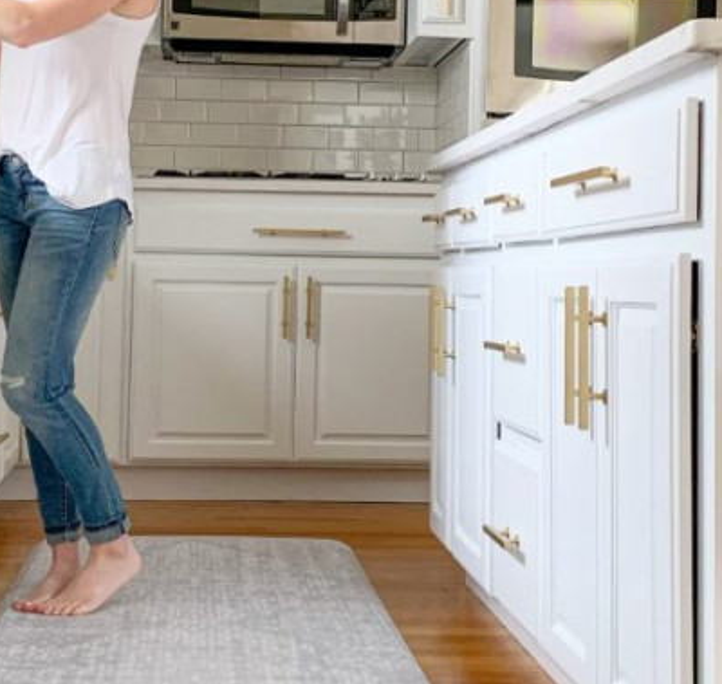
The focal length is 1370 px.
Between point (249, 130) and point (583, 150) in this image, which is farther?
point (249, 130)

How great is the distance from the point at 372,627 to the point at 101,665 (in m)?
0.53

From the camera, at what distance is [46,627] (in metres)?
2.43

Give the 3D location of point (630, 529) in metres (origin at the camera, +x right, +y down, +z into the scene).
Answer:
(0.32, 0.22, 1.66)

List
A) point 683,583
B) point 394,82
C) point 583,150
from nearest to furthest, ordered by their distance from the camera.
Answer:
point 683,583, point 583,150, point 394,82

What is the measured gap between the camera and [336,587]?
9.27ft

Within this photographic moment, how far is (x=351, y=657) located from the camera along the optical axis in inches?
90.0

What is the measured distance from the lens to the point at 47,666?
2.18 m

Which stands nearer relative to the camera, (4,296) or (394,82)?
(4,296)

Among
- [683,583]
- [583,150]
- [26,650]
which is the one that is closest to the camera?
[683,583]

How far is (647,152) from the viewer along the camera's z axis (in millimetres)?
1584

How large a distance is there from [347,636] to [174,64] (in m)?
2.54

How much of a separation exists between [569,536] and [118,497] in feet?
3.43

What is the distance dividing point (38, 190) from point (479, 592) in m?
1.18

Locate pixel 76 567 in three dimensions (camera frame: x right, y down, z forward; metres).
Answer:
(-0.56, 0.44, 2.68)

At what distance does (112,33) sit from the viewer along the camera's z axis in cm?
249

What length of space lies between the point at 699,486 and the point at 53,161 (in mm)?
1441

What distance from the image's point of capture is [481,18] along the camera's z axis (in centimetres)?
409

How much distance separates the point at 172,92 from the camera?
4444 millimetres

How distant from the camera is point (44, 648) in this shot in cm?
229

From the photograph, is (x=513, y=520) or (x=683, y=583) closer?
(x=683, y=583)

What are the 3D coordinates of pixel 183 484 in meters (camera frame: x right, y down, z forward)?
(-0.52, 0.41, 3.97)

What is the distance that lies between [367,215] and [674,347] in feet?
8.00
